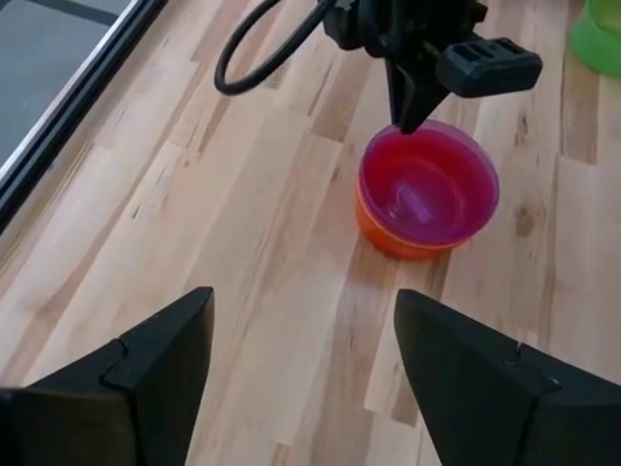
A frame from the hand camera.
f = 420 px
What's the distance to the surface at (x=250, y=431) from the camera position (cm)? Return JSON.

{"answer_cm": 32}

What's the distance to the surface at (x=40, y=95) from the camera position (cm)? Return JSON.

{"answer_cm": 156}

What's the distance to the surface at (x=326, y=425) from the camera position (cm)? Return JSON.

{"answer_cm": 33}

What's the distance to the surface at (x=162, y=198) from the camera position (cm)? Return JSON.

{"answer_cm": 40}

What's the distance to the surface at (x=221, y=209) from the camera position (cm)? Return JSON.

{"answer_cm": 40}

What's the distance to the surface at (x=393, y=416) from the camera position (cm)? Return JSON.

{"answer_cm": 34}

